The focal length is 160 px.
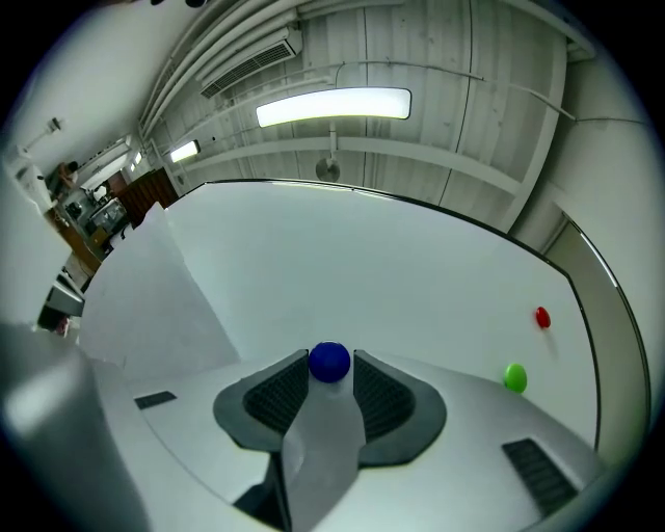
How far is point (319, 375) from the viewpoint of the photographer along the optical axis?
0.096 metres

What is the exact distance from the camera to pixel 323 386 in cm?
10.4

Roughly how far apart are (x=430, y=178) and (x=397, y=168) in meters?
0.271

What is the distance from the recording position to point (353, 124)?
96.4 centimetres

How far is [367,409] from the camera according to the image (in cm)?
7.5

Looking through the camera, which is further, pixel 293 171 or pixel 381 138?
pixel 293 171

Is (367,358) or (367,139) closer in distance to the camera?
(367,358)

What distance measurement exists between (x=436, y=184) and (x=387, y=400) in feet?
4.662

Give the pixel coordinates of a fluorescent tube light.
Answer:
(333, 105)

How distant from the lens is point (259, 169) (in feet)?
5.201

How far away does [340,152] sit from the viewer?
1.159 metres

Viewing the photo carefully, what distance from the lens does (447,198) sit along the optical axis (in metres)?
1.021

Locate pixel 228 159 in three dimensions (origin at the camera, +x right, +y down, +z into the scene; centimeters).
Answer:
(-137.3, -142.5, 161.8)

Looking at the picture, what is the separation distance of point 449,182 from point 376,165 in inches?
23.16

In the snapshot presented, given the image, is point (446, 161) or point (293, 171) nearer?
point (446, 161)

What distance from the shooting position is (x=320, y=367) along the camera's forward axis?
0.317ft

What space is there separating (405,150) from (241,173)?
191.9cm

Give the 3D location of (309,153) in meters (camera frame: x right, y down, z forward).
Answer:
(-0.208, -1.050, 1.259)
